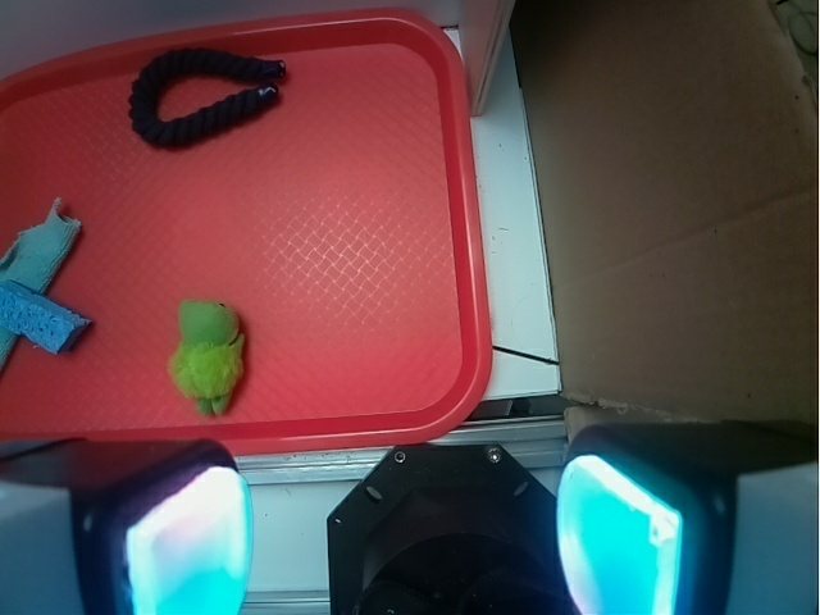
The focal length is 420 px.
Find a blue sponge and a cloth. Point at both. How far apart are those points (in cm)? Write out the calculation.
Blue sponge: at (40, 322), depth ≈ 27.4 cm
Cloth: at (37, 254), depth ≈ 28.9 cm
Difference across the image ≈ 5.2 cm
Depth difference = 28.9 − 27.4 = 1.5 cm
Total distance = √(difference across the image² + depth difference²) = √(5.2² + 1.5²) = 5.4 cm
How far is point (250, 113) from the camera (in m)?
0.30
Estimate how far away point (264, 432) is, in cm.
27.6
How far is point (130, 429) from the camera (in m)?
0.28
